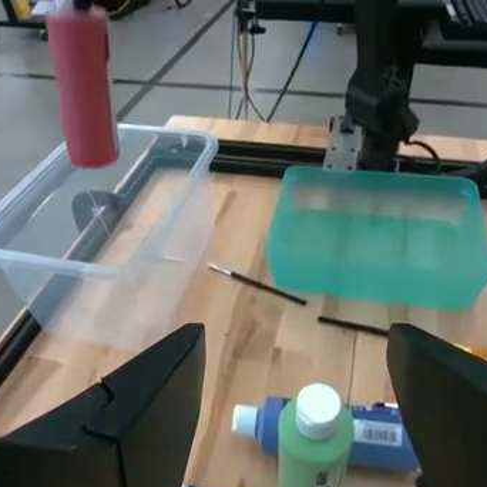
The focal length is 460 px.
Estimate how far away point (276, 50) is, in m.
3.31
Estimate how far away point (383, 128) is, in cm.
64.1
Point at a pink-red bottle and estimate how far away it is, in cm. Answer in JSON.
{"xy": [77, 23], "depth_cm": 36.5}
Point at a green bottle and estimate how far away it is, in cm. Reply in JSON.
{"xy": [315, 419], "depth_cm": 27.3}
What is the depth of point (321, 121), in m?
2.63
